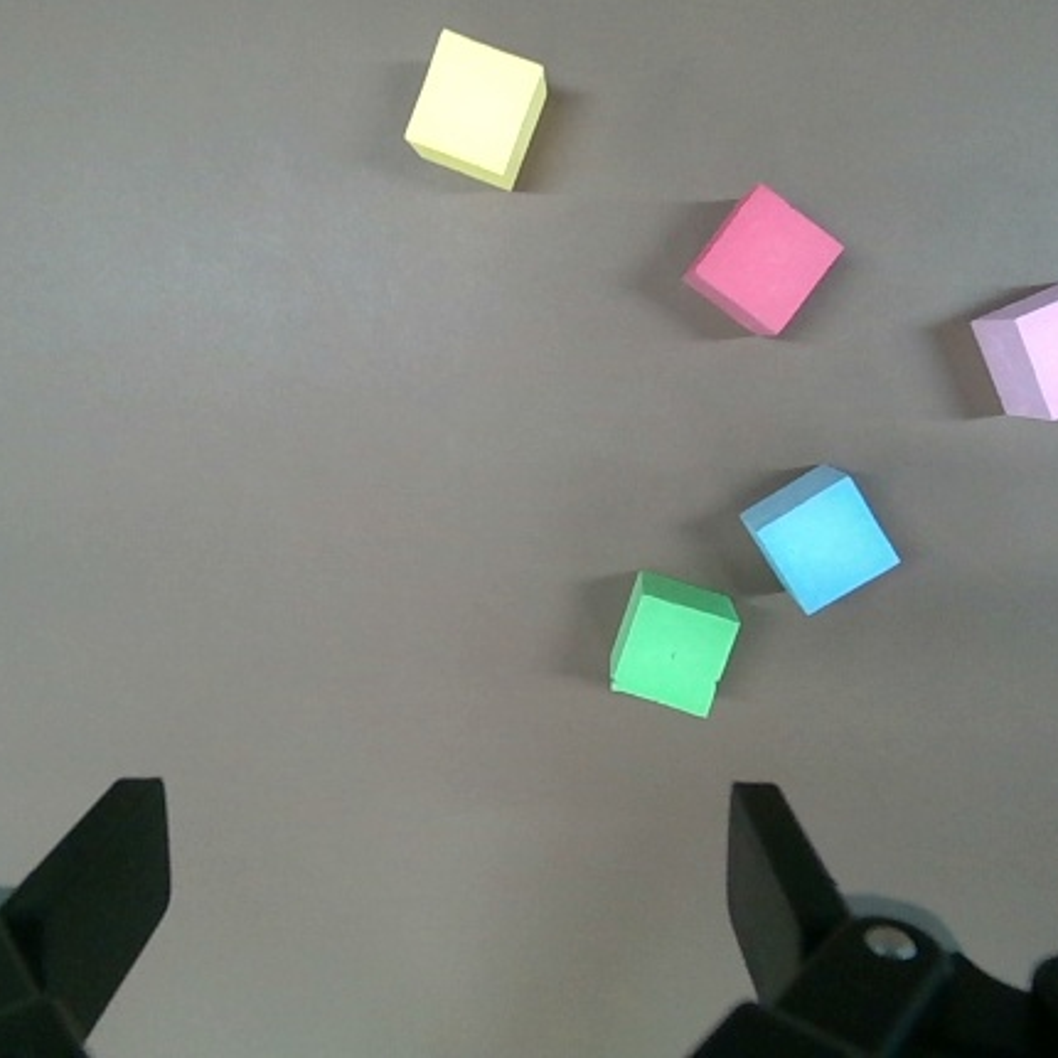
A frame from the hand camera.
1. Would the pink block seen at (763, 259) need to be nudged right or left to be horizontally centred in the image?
left
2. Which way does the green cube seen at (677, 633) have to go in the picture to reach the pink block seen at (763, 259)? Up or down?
up
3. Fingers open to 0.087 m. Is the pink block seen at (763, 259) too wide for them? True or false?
false
